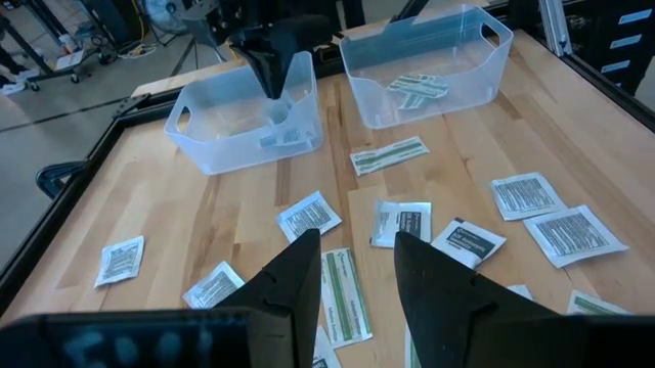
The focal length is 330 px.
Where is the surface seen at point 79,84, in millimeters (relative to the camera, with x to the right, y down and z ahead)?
(-2587, -1058, 3379)

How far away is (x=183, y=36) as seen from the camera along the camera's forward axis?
3.639m

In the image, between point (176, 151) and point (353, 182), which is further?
point (176, 151)

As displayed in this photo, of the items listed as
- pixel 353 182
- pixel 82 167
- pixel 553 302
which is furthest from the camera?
pixel 82 167

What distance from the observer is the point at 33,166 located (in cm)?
238.6

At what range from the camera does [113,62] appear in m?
3.590

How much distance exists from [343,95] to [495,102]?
0.714ft

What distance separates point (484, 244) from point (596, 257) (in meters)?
0.082

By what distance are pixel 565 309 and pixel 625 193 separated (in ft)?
0.443

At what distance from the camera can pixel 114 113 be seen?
24.63 inches

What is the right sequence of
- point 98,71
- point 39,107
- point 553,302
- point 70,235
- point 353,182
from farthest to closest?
point 98,71, point 39,107, point 70,235, point 353,182, point 553,302

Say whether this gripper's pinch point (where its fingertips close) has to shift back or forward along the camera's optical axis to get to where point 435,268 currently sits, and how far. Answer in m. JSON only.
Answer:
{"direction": "back", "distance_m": 0.031}

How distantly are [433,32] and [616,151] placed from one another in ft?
0.977

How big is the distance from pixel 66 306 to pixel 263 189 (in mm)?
247

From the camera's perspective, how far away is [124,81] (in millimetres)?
3122

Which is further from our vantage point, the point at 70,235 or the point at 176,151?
the point at 176,151

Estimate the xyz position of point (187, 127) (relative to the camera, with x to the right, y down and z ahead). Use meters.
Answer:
(-0.200, -0.084, 0.464)

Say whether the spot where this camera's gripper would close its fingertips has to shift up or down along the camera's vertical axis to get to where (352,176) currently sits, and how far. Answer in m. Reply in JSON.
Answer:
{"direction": "up", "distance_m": 0.031}

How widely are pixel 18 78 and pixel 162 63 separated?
70.53 inches

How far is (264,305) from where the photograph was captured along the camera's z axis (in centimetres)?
6.1

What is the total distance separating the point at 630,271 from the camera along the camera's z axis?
0.249m

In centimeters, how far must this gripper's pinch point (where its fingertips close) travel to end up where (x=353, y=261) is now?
20.9

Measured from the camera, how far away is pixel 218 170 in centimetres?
45.1

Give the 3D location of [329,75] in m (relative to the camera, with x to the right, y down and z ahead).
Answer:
(-0.002, -0.194, 0.575)

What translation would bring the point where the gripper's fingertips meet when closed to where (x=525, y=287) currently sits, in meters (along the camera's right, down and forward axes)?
(0.144, 0.061, 0.150)

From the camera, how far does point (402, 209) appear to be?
13.40 inches

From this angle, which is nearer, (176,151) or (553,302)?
(553,302)
